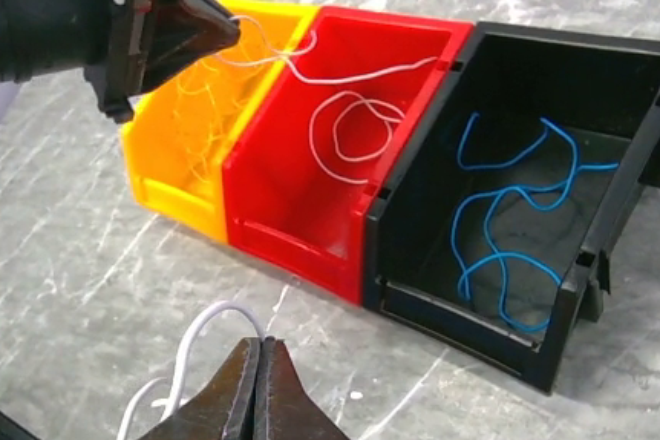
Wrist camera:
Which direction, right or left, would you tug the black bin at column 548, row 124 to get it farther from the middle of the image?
right
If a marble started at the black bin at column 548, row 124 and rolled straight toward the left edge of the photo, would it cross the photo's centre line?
yes
